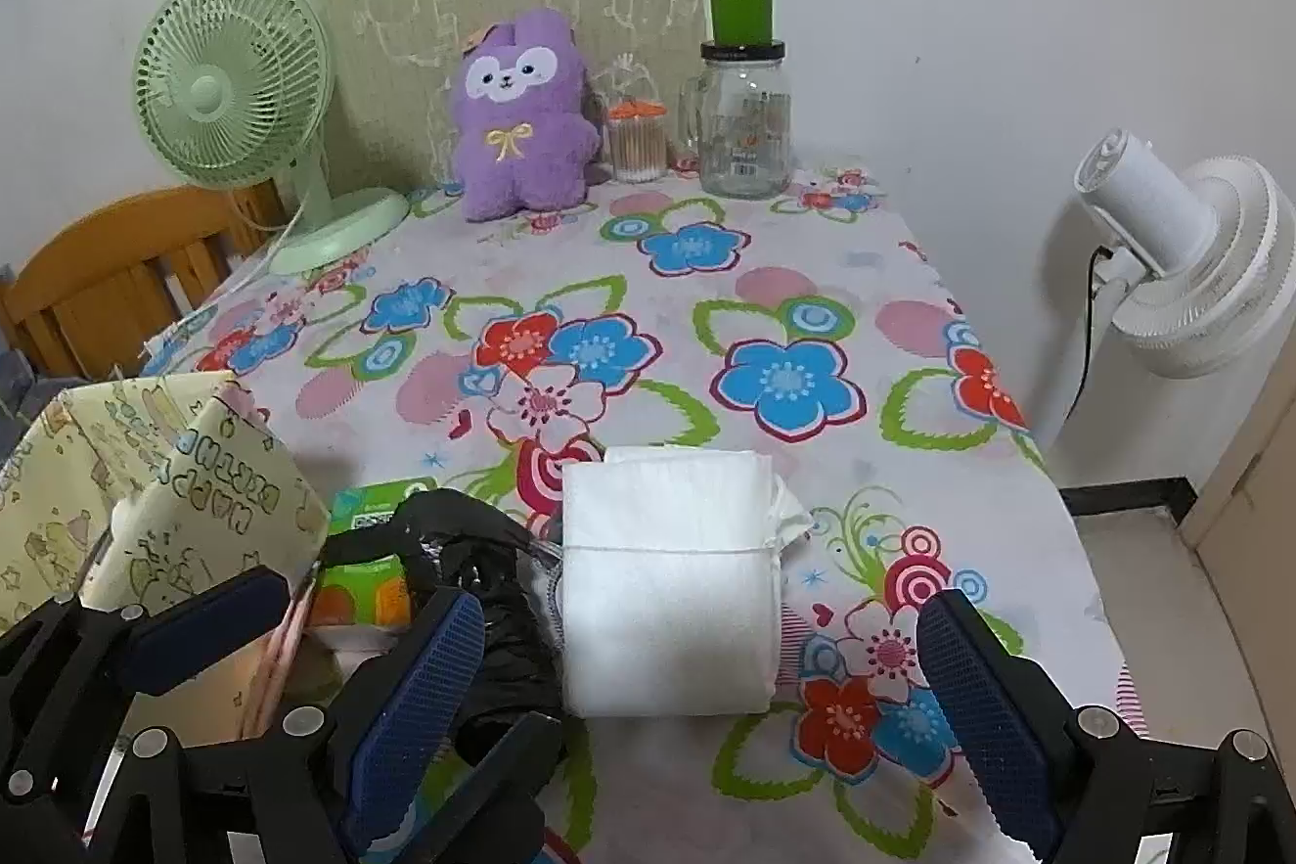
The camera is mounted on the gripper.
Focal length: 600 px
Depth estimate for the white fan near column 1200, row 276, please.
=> ~17.4in
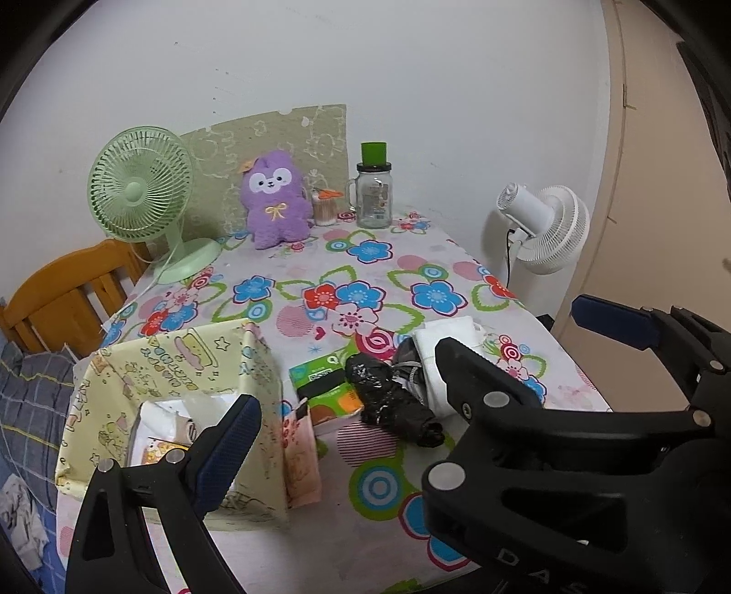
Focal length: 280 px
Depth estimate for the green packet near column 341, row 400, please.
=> ~9.6in
